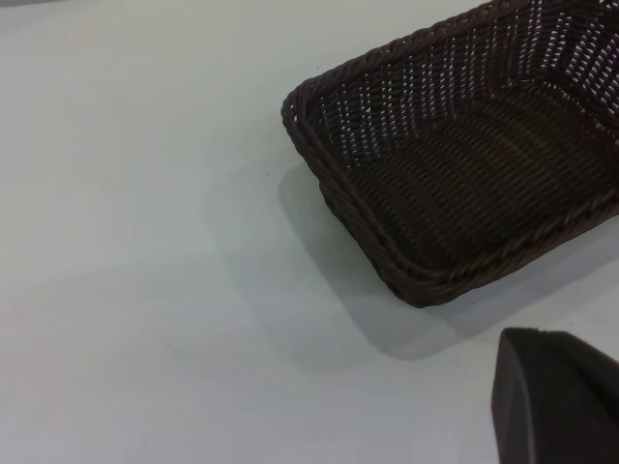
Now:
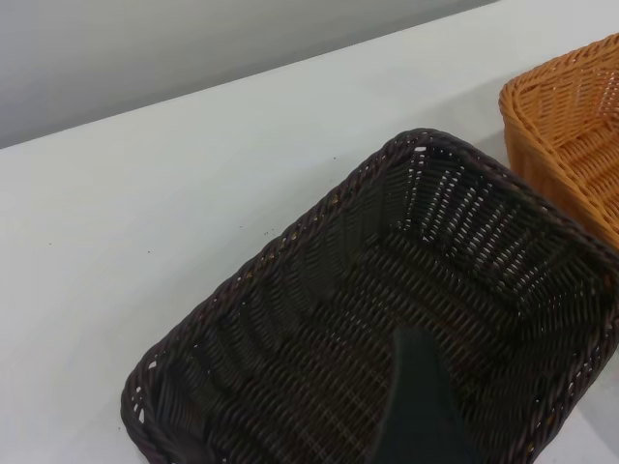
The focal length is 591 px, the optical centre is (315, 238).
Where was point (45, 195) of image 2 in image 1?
[247, 16]
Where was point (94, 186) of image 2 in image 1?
[285, 16]
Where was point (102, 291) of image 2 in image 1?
[274, 85]
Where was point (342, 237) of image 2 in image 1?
[485, 57]
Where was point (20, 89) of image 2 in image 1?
out of view
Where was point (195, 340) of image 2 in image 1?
[344, 84]
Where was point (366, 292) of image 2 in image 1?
[494, 119]
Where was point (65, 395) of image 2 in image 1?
[232, 143]
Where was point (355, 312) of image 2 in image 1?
[480, 131]
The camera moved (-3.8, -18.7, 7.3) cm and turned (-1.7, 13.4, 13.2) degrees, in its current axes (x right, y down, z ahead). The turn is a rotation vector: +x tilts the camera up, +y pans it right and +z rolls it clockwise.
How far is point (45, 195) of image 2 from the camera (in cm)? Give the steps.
In image 1: (247, 16)
Lens distortion: small
Corrected for the turn = (247, 16) rotated by (1.7, -13.4, -13.2) degrees = (43, 20)
Shift in y = 20 - 195 = -175 px
Pixels from centre = 20 - 238 = -218 px
Depth = (focal length · move down - pixels from centre · move ahead) / shift = (591 · (-18.7) - (-218) · 7.3) / (-175) = (-11051.7 - (-1591.4)) / (-175) = -9460.3 / (-175) = 54.1 cm
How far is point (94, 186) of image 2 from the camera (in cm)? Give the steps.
In image 1: (285, 16)
Lens distortion: small
Corrected for the turn = (285, 16) rotated by (1.7, -13.4, -13.2) degrees = (86, 14)
Shift in y = 14 - 186 = -172 px
Pixels from centre = 14 - 238 = -224 px
Depth = (focal length · move down - pixels from centre · move ahead) / shift = (591 · (-18.7) - (-224) · 7.3) / (-172) = (-11051.7 - (-1635.2)) / (-172) = -9416.5 / (-172) = 54.7 cm
